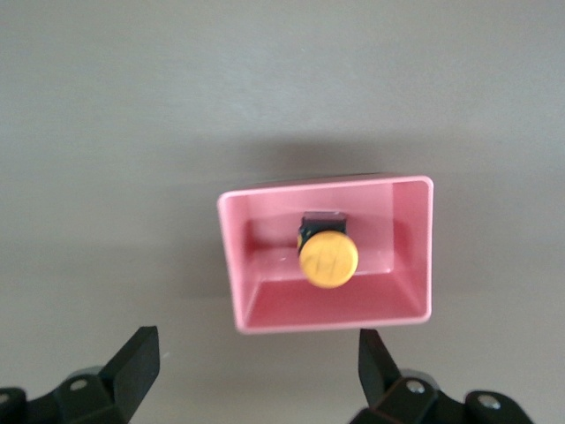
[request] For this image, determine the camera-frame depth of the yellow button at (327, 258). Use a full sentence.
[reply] Seen from the camera, the yellow button at (327, 258) lies at a depth of 23.3 cm.
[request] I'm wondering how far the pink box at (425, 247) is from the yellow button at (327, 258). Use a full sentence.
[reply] The distance of the yellow button at (327, 258) from the pink box at (425, 247) is about 7.5 cm.
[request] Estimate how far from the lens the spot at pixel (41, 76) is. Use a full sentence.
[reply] Relative to the camera, the spot at pixel (41, 76) sits at a depth of 28.4 cm.
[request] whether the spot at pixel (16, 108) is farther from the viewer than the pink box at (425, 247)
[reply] yes
